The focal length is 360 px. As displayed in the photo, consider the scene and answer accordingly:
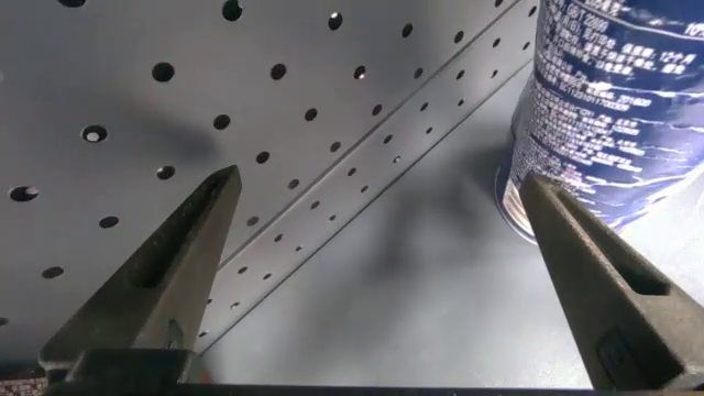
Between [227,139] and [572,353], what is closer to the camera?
[227,139]

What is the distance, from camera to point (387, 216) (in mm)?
210

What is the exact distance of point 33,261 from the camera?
107mm

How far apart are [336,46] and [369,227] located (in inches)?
4.41

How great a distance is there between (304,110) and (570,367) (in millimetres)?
160

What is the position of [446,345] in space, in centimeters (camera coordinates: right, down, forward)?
(4.6, 7.1, 17.6)

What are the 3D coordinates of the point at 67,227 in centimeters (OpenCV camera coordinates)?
(-8.5, 0.8, 10.7)

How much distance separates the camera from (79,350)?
0.209 ft

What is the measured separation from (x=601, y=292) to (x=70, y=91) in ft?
0.44

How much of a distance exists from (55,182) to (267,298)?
0.14m

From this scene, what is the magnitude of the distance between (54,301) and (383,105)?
14.5 cm

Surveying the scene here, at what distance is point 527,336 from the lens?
16.7 centimetres

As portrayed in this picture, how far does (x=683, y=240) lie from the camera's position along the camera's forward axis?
166 millimetres

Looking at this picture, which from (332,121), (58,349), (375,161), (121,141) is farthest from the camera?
(375,161)

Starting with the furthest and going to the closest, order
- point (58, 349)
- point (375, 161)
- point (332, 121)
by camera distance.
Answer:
point (375, 161) > point (332, 121) > point (58, 349)

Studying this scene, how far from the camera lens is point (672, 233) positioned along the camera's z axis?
16.8 centimetres

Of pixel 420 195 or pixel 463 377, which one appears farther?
pixel 420 195

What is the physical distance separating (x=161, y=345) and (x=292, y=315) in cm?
13.5

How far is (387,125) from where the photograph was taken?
17.2 centimetres

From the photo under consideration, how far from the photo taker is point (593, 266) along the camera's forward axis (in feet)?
0.28

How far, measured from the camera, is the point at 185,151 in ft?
0.38

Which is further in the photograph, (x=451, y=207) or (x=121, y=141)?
(x=451, y=207)

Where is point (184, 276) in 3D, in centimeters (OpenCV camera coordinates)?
(-4.0, 1.8, 8.5)
